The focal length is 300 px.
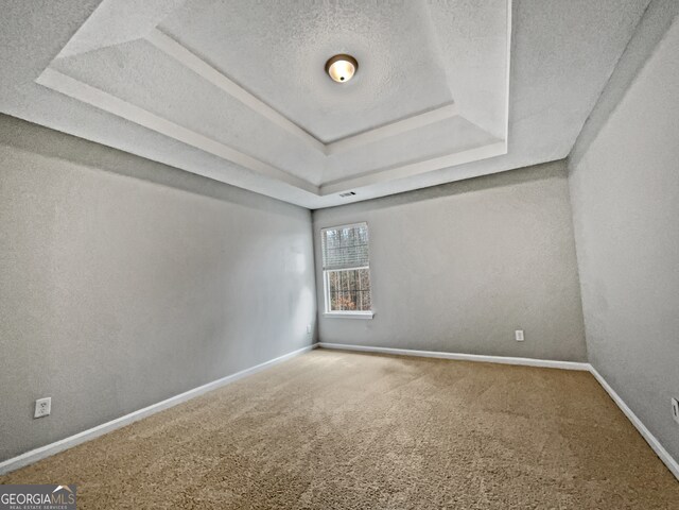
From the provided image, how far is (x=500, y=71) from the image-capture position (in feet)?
7.22

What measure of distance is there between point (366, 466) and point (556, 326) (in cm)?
297

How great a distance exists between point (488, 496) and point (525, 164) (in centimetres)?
346

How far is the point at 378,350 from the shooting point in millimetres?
4711

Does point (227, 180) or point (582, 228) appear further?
point (227, 180)

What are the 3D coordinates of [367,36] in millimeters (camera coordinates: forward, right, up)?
(2166, 200, 1553)

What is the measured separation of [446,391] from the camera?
117 inches

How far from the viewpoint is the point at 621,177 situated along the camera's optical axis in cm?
206

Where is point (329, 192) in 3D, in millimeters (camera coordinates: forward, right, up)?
(4457, -148, 909)

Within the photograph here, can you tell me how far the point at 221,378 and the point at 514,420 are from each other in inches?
118

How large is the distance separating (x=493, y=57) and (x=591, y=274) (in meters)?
2.24

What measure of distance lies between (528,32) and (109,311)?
11.9ft

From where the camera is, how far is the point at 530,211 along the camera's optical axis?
146 inches

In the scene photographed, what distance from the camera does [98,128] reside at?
8.02 ft

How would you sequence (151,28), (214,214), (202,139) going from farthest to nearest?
(214,214)
(202,139)
(151,28)

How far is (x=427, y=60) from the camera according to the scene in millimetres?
2393

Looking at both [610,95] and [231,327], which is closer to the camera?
[610,95]

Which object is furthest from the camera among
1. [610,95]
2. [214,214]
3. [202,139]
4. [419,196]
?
[419,196]

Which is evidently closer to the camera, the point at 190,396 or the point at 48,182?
the point at 48,182

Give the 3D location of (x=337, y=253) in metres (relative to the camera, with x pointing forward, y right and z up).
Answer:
(5.29, -0.03, 0.03)

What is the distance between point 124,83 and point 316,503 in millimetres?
2938

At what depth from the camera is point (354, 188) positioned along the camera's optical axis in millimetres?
4246

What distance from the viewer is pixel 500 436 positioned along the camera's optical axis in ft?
6.92
